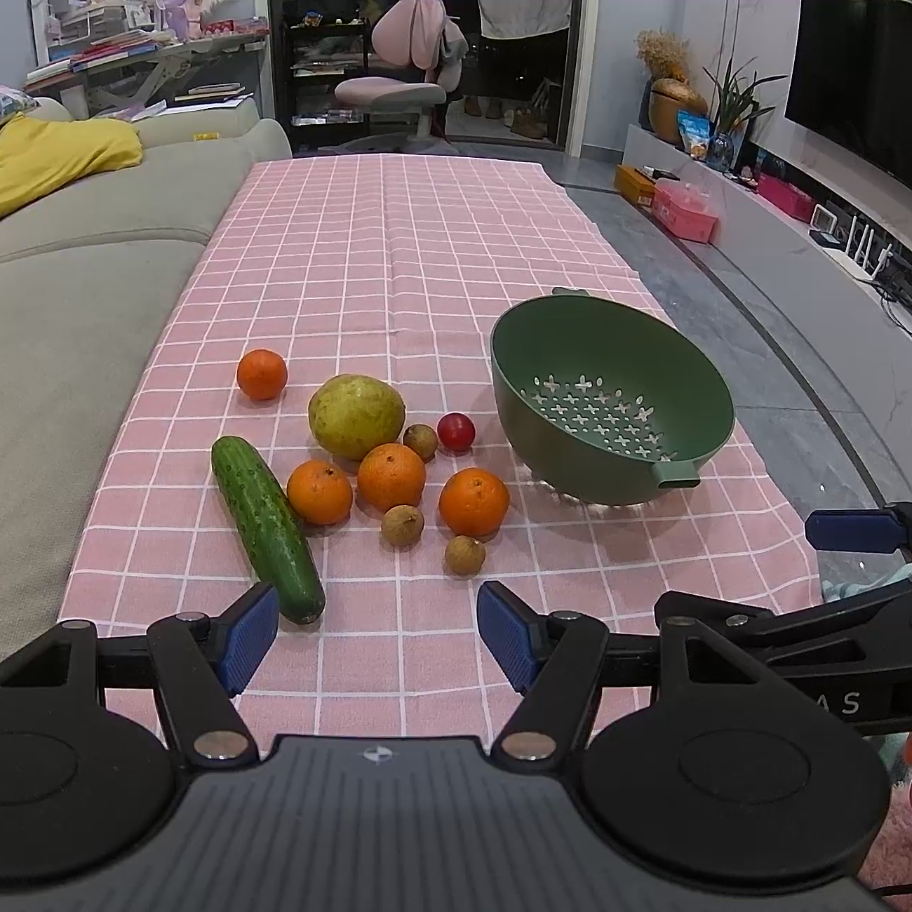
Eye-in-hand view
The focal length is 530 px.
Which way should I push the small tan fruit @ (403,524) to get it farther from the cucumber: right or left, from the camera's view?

Right.

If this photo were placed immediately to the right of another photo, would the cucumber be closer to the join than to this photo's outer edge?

Yes.

